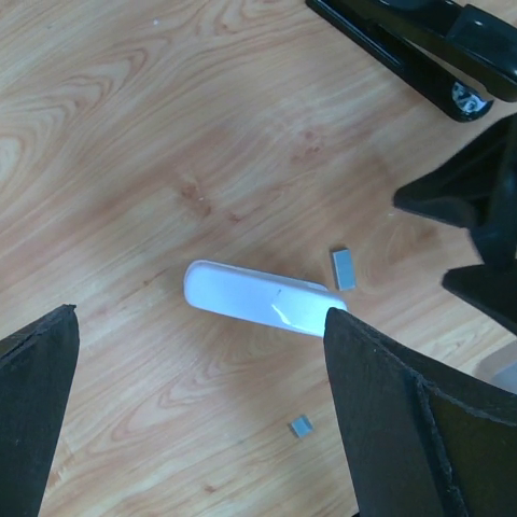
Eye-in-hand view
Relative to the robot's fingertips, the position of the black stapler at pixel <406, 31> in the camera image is higher.
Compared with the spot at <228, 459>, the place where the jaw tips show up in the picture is higher.
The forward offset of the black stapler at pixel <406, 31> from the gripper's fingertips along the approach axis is 21.0cm.
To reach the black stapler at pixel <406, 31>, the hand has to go right.
